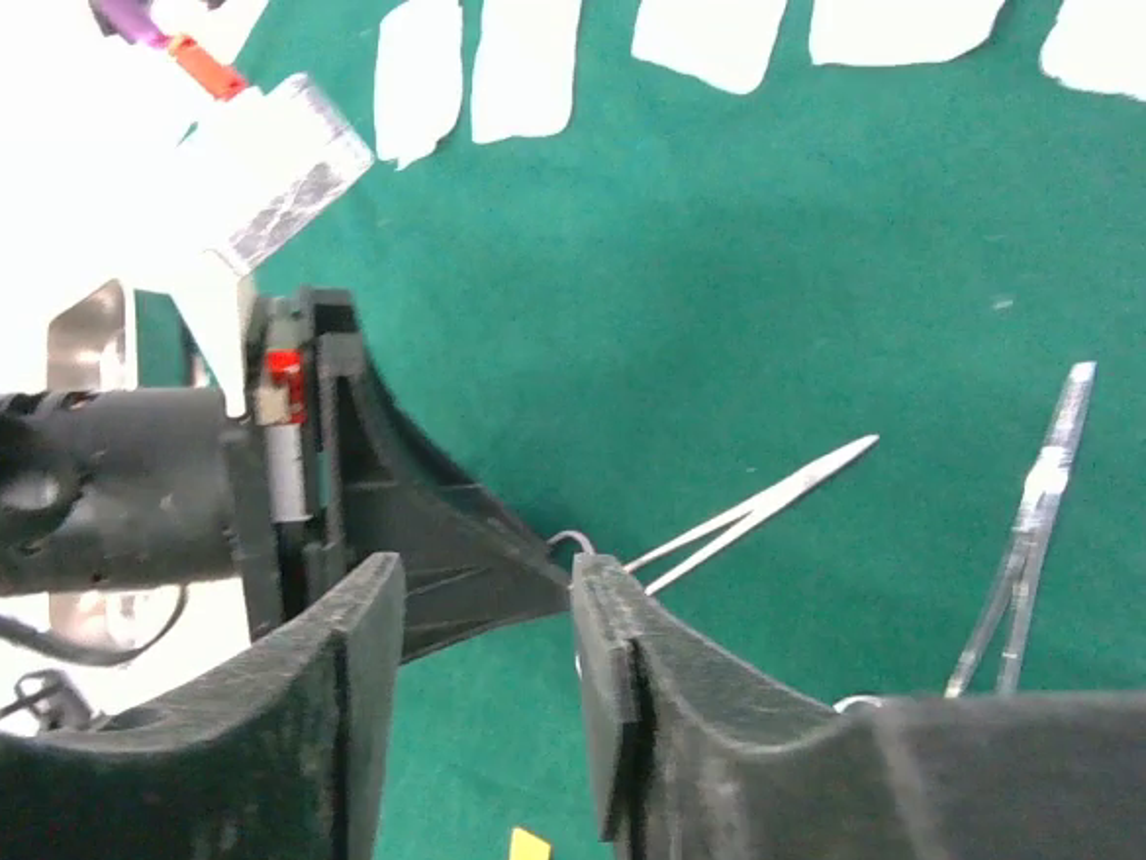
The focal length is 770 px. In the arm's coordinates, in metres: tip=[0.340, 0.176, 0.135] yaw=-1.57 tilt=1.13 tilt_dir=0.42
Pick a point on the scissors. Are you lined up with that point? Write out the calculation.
Scissors: at (1017, 578)
Where the gripper would land if lowered vertically: (744, 556)
Gap right in the image ≈ 0.073 m
Gap up in the image ≈ -0.005 m
Image right, in the arm's axes = (cos(yaw), sin(yaw)) = (cos(-1.57), sin(-1.57)) = (0.001, -1.000)
Image up, in the arm's axes = (-sin(yaw), cos(yaw)) = (1.000, 0.001)
Move = gap right × image right + gap up × image up = 0.073 × (0.001, -1.000) + (-0.005) × (1.000, 0.001) = (-0.005, -0.073) m
New position = tip + move = (0.340, 0.176) + (-0.005, -0.073) = (0.335, 0.103) m
Length of the move = √((-0.005)² + (-0.073)²) = 0.073 m
Lined up (within 0.02 m)? 0.073 ≥ 0.02, so no
